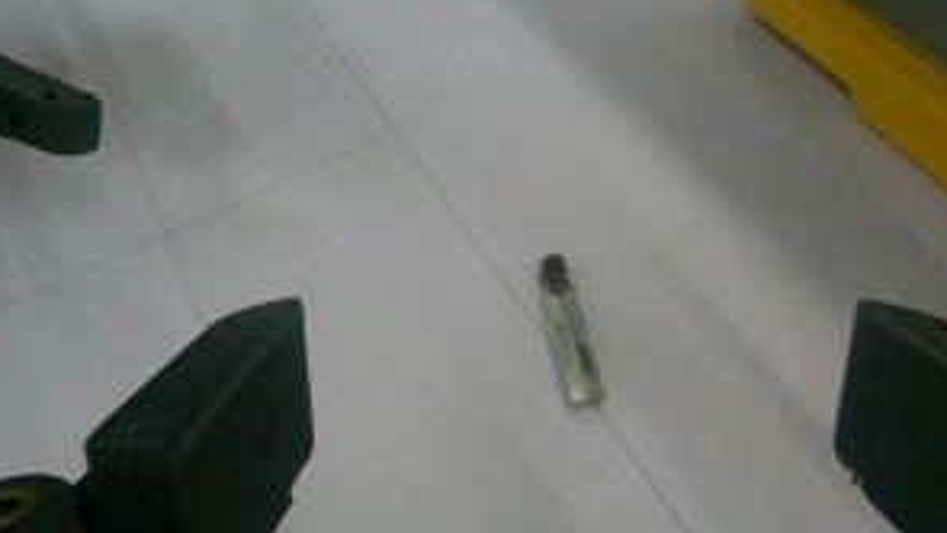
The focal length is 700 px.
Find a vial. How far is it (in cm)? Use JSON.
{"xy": [569, 332], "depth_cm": 21.5}
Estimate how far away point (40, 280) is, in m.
0.24
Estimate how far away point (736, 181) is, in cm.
25.0
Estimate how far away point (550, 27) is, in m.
0.30
